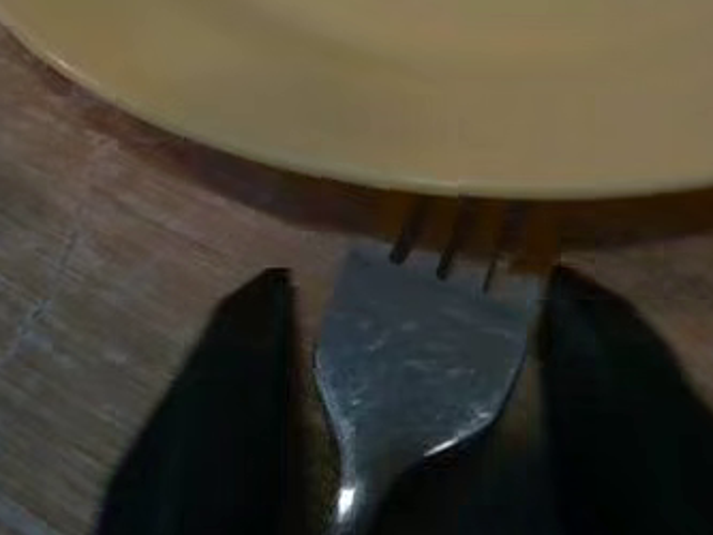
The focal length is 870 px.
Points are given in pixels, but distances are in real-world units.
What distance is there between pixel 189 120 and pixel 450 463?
2.12 inches

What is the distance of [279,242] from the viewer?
0.126m

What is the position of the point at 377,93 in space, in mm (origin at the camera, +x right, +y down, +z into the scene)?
(3, -25, 121)

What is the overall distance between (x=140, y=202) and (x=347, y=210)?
0.105 ft

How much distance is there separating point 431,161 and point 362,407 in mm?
31

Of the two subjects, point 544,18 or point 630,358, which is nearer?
point 630,358

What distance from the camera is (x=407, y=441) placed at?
0.096m

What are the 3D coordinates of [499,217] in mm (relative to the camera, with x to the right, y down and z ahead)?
(20, -7, 122)

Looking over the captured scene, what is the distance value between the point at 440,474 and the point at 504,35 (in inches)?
2.74

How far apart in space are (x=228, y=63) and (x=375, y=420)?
57mm

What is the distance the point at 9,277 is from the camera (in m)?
0.125

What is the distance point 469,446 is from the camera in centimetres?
9.9

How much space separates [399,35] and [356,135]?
0.032 meters

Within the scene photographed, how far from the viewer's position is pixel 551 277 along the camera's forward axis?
0.348ft

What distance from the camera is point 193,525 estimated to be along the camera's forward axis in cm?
7.3

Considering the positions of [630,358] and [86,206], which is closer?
[630,358]

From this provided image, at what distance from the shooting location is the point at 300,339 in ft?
0.368

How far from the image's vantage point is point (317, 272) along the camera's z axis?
4.79 inches

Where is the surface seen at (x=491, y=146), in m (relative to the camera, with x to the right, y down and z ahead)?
(0.017, -0.016, 0.110)

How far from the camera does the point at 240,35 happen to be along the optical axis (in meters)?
0.131
